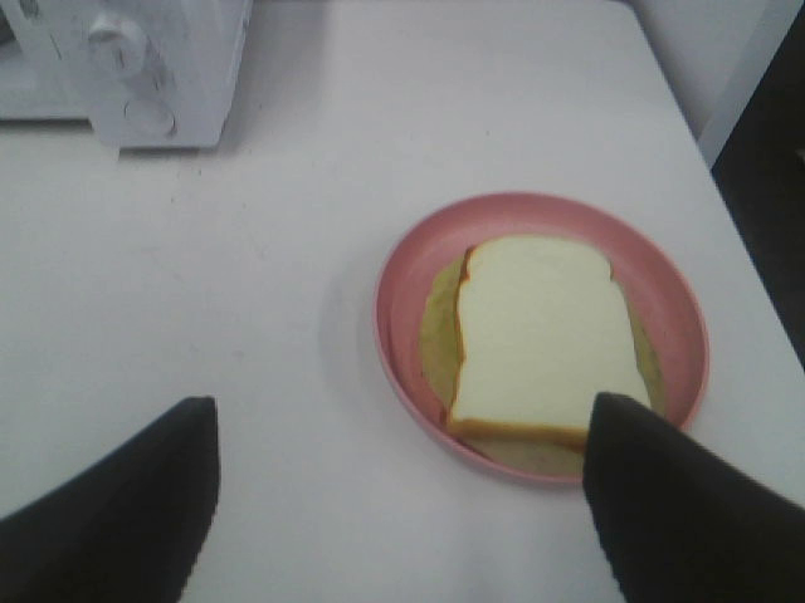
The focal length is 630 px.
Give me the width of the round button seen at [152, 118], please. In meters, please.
0.037m
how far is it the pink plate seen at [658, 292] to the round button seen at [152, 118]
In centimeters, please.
38.8cm
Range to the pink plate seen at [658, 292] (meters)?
0.420m
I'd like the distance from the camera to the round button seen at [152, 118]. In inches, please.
18.9in
